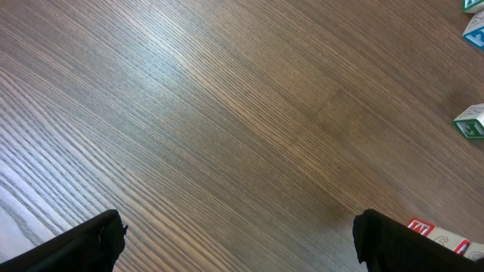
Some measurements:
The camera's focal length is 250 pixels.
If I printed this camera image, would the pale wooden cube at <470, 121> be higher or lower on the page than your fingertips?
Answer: In the camera image, the pale wooden cube at <470, 121> appears higher than the fingertips.
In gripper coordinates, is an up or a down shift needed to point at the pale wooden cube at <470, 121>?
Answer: For pointing at the pale wooden cube at <470, 121>, the required vertical shift in the gripper's frame is down.
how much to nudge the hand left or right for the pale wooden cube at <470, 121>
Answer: Laterally, the pale wooden cube at <470, 121> lies away from the gripper tips by 25.3 centimetres right.
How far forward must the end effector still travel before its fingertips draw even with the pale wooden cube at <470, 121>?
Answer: To be level with the pale wooden cube at <470, 121>, the gripper must still advance 18.1 centimetres.
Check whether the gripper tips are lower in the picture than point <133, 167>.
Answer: Yes.
